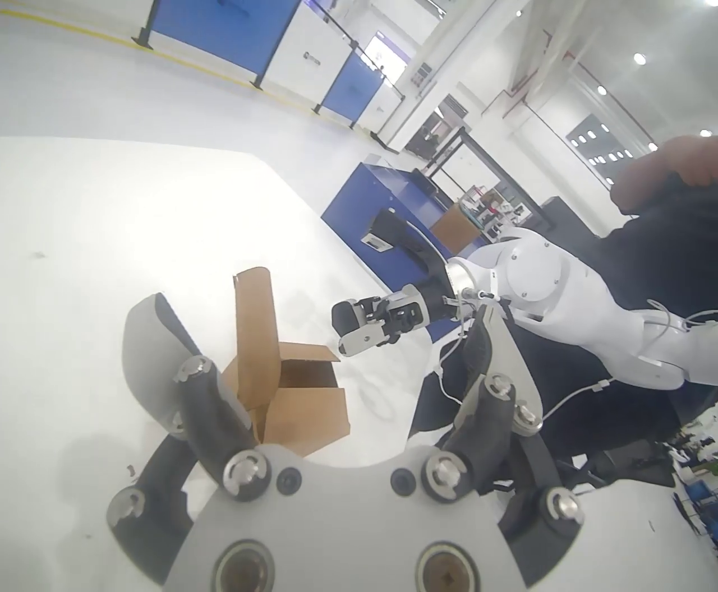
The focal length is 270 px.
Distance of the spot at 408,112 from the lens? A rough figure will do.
The camera is 5.3 meters from the spot at 408,112.
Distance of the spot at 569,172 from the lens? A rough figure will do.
The camera is 5.8 meters from the spot at 569,172.
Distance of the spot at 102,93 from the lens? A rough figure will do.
The camera is 1.5 meters from the spot at 102,93.
